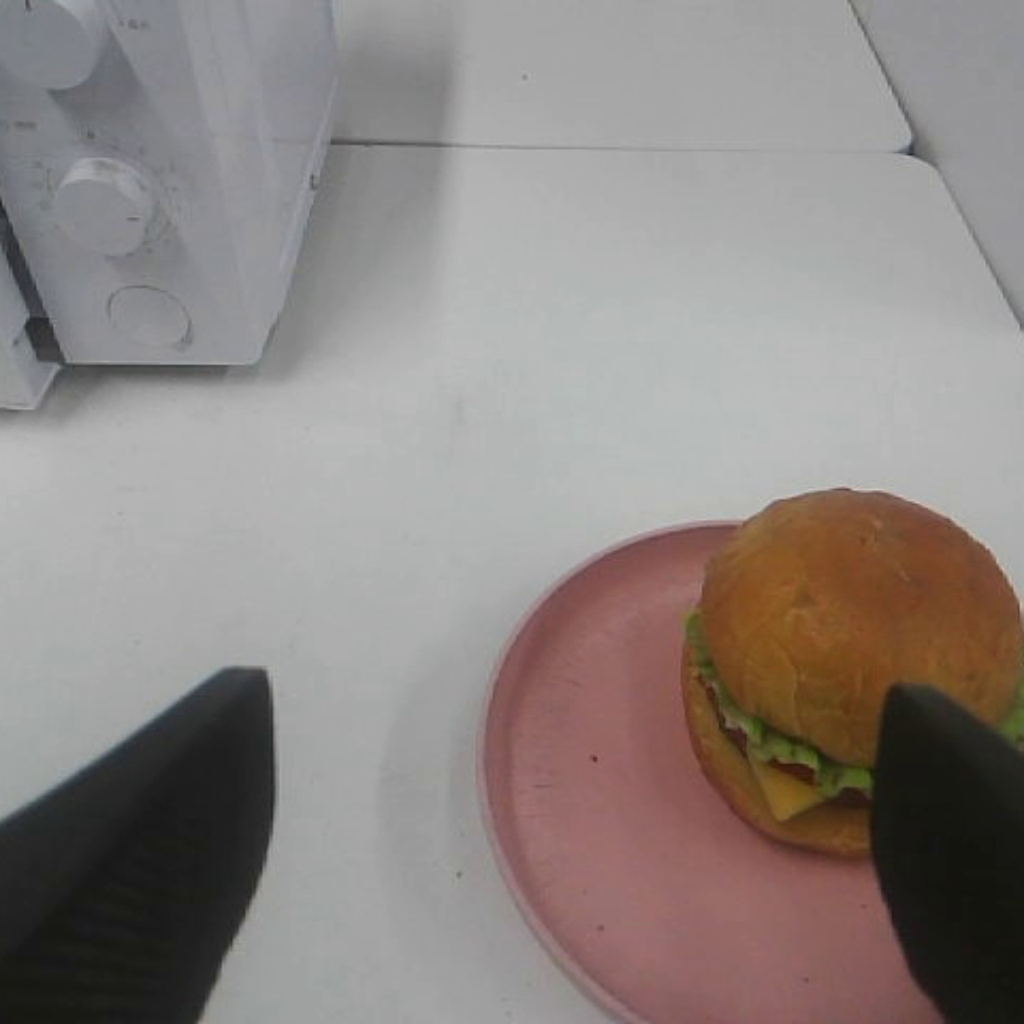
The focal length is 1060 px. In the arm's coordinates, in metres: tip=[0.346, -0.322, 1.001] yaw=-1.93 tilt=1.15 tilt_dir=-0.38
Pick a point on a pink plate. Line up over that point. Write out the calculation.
Pink plate: at (587, 790)
Spot straight below the gripper: below the image
Offset right in the image: about 0.015 m
Offset up in the image: about 0.123 m
Image right, in the arm's axes = (cos(yaw), sin(yaw)) = (cos(-1.93), sin(-1.93)) = (-0.352, -0.936)
Image up, in the arm's axes = (-sin(yaw), cos(yaw)) = (0.936, -0.352)
Move = offset right * image right + offset up * image up = 0.015 * (-0.352, -0.936) + 0.123 * (0.936, -0.352) = (0.110, -0.057) m
Goal = tip + move = (0.346, -0.322) + (0.110, -0.057) = (0.456, -0.379) m
Length of the move = sqrt(0.110^2 + (-0.057)^2) = 0.124 m
Lined up before the move (within 0.02 m)? 0.124 >= 0.02, so no
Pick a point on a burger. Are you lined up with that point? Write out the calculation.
Burger: at (858, 638)
Spot straight below the gripper: below the image
Offset right in the image: about 0.090 m
Offset up in the image: about 0.124 m
Image right, in the arm's axes = (cos(yaw), sin(yaw)) = (cos(-1.93), sin(-1.93)) = (-0.352, -0.936)
Image up, in the arm's axes = (-sin(yaw), cos(yaw)) = (0.936, -0.352)
Move = offset right * image right + offset up * image up = 0.090 * (-0.352, -0.936) + 0.124 * (0.936, -0.352) = (0.084, -0.128) m
Goal = tip + move = (0.346, -0.322) + (0.084, -0.128) = (0.430, -0.450) m
Length of the move = sqrt(0.084^2 + (-0.128)^2) = 0.153 m
Lined up (within 0.02 m)? 0.153 >= 0.02, so no
